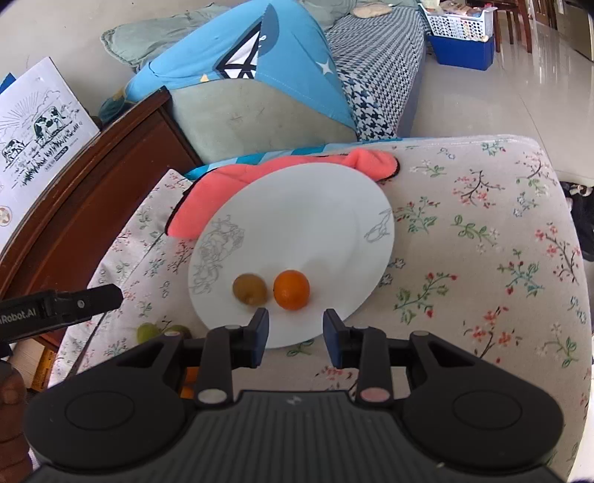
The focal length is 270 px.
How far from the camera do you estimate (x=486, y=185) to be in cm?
21.9

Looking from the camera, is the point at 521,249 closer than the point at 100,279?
Yes

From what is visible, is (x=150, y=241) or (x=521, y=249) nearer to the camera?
(x=521, y=249)

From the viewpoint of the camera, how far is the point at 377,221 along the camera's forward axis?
224 millimetres

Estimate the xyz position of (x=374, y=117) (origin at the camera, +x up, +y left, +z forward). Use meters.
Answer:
(0.230, -0.143, 0.429)

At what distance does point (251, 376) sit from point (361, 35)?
0.99 metres

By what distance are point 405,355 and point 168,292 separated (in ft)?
0.92

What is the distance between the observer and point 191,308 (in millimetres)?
265

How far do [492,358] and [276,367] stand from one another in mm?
154

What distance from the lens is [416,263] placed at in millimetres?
204

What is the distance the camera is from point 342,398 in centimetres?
5.6

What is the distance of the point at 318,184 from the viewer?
285mm

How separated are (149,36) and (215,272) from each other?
0.76 meters

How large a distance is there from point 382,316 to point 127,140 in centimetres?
45.5

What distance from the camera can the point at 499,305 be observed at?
154 mm

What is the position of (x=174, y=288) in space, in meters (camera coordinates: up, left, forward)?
(-0.044, 0.136, 0.297)

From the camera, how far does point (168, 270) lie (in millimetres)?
322

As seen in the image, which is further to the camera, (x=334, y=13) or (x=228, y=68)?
(x=334, y=13)

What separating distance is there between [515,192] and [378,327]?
19.2 centimetres

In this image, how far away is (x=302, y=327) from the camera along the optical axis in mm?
196

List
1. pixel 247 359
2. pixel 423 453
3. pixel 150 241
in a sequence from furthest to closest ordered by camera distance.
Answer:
pixel 150 241 → pixel 247 359 → pixel 423 453

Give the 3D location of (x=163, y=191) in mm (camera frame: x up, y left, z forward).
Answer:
(101, 222, 432)

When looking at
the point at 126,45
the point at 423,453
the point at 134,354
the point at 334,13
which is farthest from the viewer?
the point at 334,13
